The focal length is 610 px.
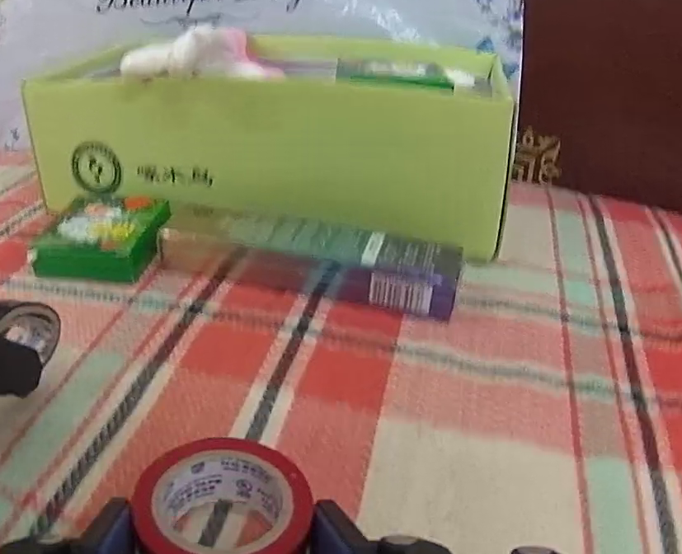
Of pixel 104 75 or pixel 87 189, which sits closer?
pixel 87 189

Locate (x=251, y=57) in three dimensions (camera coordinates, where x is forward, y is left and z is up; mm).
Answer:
(440, 62, 167)

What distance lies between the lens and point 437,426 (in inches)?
8.66

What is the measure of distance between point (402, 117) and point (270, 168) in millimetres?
75

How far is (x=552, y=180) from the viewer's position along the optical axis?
0.450 metres

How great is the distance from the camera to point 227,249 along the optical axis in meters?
0.288

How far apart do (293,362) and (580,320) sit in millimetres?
146

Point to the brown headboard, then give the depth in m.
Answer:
(647,70), 0.394 m

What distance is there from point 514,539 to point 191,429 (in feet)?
0.386

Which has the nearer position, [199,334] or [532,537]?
[532,537]

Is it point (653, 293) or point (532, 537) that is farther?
point (653, 293)

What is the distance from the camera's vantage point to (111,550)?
9.8 centimetres

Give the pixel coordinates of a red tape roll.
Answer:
(223,523)

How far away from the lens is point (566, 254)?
343 mm

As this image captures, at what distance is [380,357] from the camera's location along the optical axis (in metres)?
0.253

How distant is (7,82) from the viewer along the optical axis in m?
0.483

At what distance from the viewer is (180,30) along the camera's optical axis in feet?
1.460

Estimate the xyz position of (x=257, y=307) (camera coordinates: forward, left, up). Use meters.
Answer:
(0.278, 0.038, -0.014)
